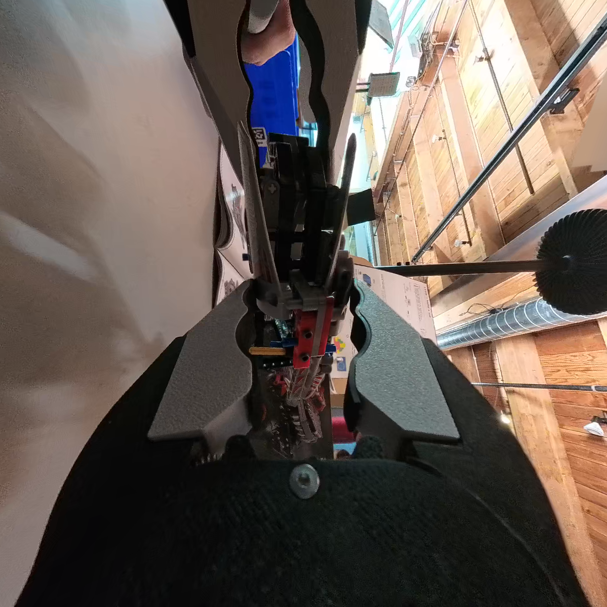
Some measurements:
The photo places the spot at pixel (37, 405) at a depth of eleven centimetres.
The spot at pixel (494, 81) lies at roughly three hundred forty-seven centimetres from the camera.
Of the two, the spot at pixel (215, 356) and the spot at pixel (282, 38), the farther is the spot at pixel (282, 38).
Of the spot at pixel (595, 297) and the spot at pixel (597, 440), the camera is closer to the spot at pixel (595, 297).
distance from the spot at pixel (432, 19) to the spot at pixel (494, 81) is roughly one hundred eighty-seven centimetres
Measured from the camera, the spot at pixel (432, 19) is four hundred twenty centimetres away.
